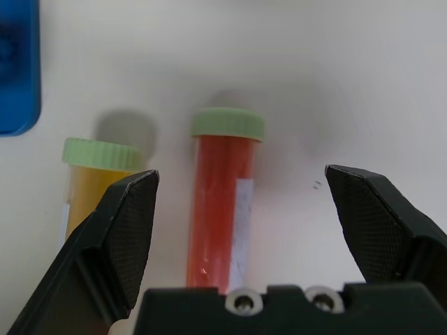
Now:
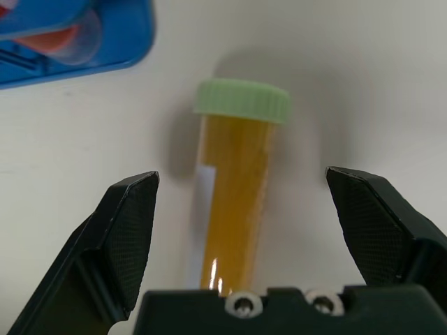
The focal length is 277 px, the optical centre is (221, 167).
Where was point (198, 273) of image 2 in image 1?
hidden
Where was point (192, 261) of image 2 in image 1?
hidden
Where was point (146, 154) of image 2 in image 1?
[26, 193]
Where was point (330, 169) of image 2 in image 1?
on the gripper
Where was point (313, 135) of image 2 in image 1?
hidden
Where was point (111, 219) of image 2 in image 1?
on the gripper
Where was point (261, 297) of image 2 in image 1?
on the gripper
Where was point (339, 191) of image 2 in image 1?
on the gripper
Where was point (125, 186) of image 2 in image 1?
on the gripper
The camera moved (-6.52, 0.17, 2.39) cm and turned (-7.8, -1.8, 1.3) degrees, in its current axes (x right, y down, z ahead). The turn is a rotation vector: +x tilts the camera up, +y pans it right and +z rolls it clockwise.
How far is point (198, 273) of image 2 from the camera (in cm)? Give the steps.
In image 1: hidden, so can't triangulate
Depth by eye ≈ 10.4 cm
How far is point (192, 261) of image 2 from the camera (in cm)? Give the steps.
In image 1: hidden, so can't triangulate
Depth by eye ≈ 10.6 cm
